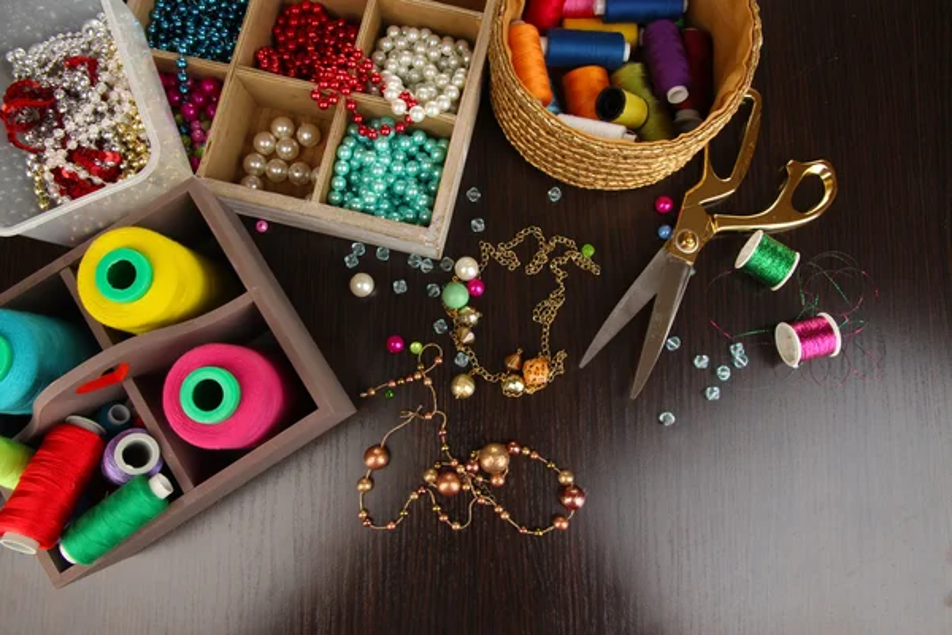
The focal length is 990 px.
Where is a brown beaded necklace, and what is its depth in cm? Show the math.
Pixel: (457, 470)
Opposite edges: (360, 396), (571, 516)
Apparent size = √((571 - 360)² + (516 - 396)²) = 243 px
Actual size ≈ 18.1 cm
Depth = focal length × actual size / apparent size = 990 × 18.1 / 243 = 73.7 cm
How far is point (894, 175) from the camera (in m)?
0.780
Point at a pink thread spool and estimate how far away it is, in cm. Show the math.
Pixel: (224, 397)
Opposite edges: (162, 396), (289, 399)
Apparent size = √((289 - 162)² + (399 - 396)²) = 127 px
Actual size ≈ 8.2 cm
Depth = focal length × actual size / apparent size = 990 × 8.2 / 127 = 63.9 cm
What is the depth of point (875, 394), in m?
0.762
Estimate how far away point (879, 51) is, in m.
0.796
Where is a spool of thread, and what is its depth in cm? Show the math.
Pixel: (146, 281)
Opposite edges: (78, 275), (226, 289)
Apparent size = √((226 - 78)² + (289 - 275)²) = 149 px
Actual size ≈ 9.5 cm
Depth = focal length × actual size / apparent size = 990 × 9.5 / 149 = 63.1 cm
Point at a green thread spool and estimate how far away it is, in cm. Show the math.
Pixel: (115, 519)
Opposite edges: (64, 556), (168, 480)
Apparent size = √((168 - 64)² + (556 - 480)²) = 129 px
Actual size ≈ 8.4 cm
Depth = focal length × actual size / apparent size = 990 × 8.4 / 129 = 64.5 cm
